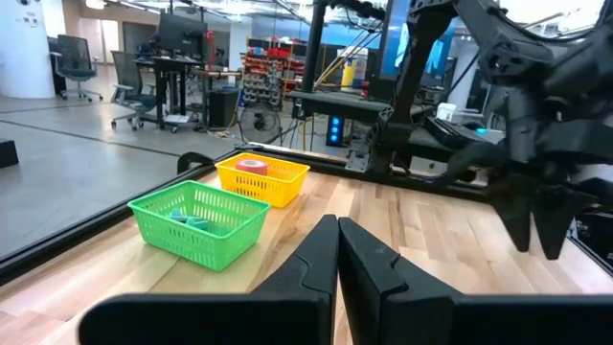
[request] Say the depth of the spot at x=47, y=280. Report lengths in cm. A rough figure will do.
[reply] The camera is 36 centimetres from the spot at x=47, y=280.
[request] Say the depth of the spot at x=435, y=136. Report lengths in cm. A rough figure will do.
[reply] The camera is 112 centimetres from the spot at x=435, y=136.
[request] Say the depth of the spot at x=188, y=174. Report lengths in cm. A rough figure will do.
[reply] The camera is 67 centimetres from the spot at x=188, y=174.
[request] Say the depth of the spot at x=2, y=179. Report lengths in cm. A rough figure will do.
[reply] The camera is 235 centimetres from the spot at x=2, y=179.
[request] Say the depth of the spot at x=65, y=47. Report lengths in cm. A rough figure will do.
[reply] The camera is 409 centimetres from the spot at x=65, y=47.
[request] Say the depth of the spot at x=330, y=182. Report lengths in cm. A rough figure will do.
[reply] The camera is 79 centimetres from the spot at x=330, y=182.
